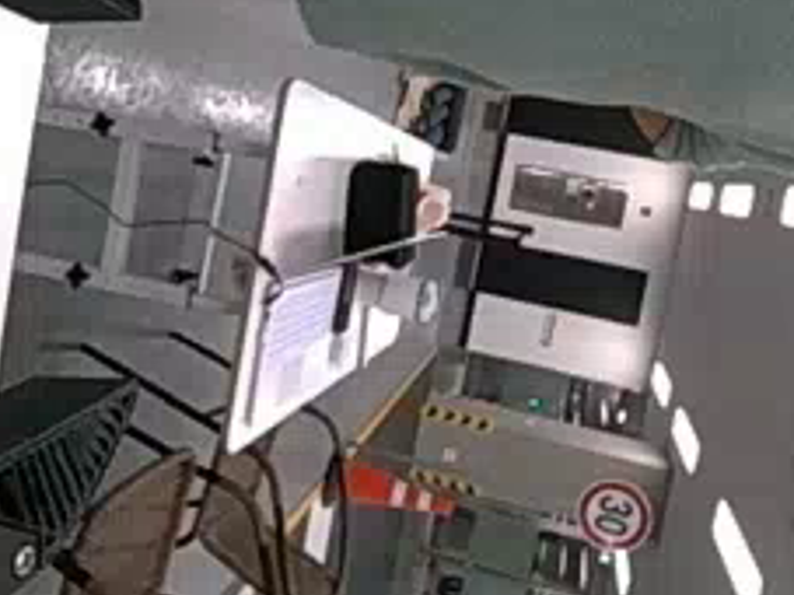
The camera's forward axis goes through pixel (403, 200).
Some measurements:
position of the round red-rimmed sign wrt camera, x right, y down, z forward, units cm?
(131.7, 190.4, 463.6)

